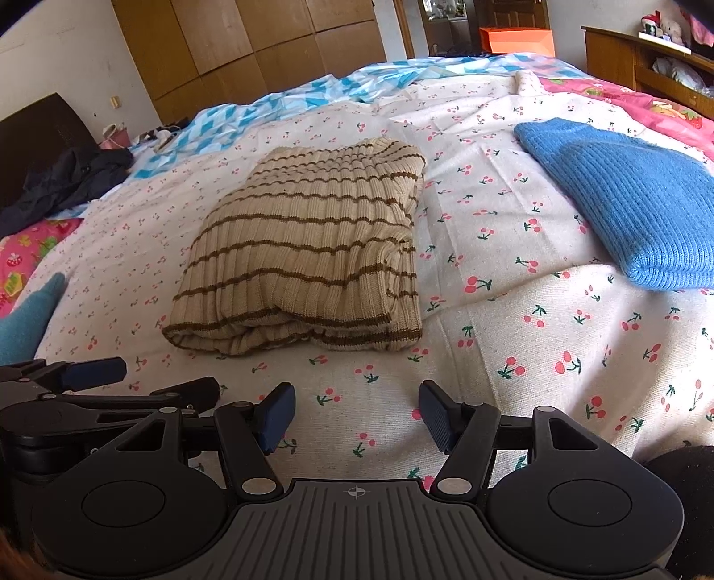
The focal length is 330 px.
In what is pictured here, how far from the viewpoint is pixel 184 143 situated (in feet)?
3.200

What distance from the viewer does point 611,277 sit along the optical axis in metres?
0.170

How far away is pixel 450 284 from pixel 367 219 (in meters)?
0.070

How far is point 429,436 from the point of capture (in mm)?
148

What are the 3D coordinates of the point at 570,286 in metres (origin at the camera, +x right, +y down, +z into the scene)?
(0.120, -0.012, 0.161)

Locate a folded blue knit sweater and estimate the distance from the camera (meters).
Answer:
(625, 205), 0.161 meters

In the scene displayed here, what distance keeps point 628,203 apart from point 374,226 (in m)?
0.179

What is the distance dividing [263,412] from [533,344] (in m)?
0.128

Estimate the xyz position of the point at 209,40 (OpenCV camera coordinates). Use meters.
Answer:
(-0.992, -1.777, 1.522)

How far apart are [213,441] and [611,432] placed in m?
0.172

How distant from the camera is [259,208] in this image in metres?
0.229

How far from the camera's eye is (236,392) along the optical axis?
0.189 metres

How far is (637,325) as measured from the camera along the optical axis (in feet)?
0.509

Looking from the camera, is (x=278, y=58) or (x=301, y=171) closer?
(x=301, y=171)

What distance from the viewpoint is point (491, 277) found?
7.58 inches

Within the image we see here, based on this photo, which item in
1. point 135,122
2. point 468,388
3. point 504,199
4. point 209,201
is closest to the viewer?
point 468,388

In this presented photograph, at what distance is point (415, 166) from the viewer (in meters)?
0.263

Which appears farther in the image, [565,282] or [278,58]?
[278,58]
